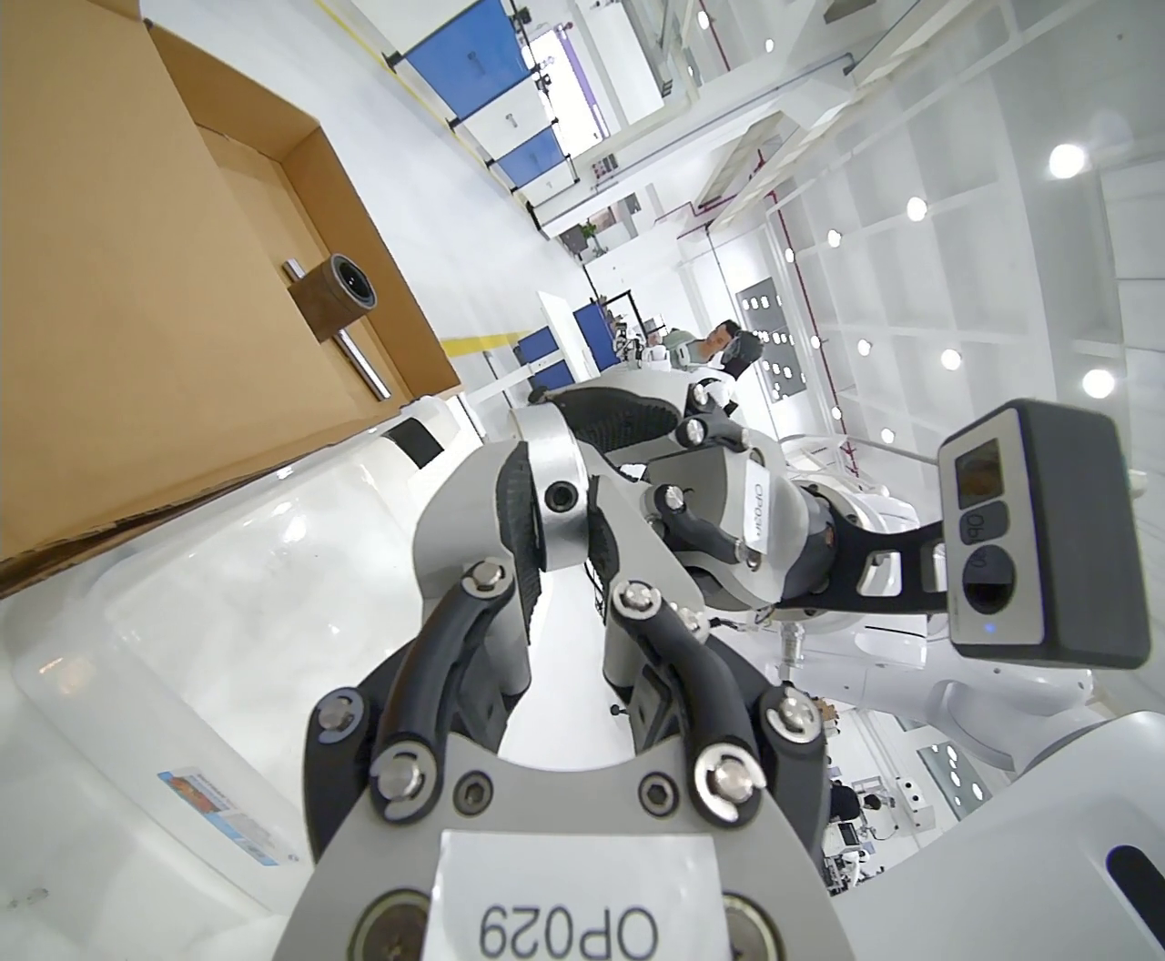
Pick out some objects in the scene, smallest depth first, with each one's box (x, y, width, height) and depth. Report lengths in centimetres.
- brown metal cylinder: [289, 254, 88, 88], 35.5 cm
- silver metal rod: [333, 330, 58, 70], 43.7 cm
- blue storage cabinet: [573, 303, 47, 67], 292.4 cm

